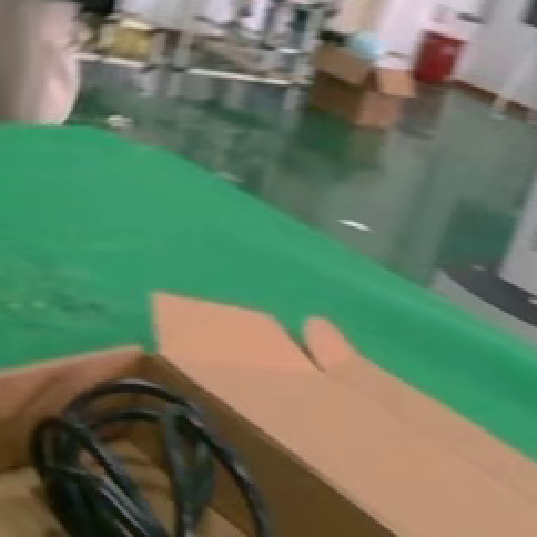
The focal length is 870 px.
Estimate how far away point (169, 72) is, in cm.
506.1
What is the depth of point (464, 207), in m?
4.412
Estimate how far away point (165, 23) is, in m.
5.007
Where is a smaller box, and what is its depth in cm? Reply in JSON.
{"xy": [362, 92], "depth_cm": 556.0}
